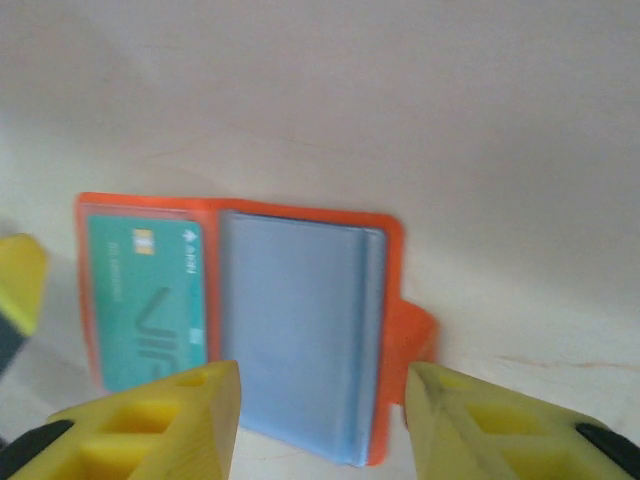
(1) If I rotate the picture 90 degrees clockwise, is the gripper above or below the teal card located at (145,300)?
Solution: Below
(2) As the wrist camera sees it, which direction, right or left, takes the gripper away from contact with the teal card located at (145,300)?
Solution: Right
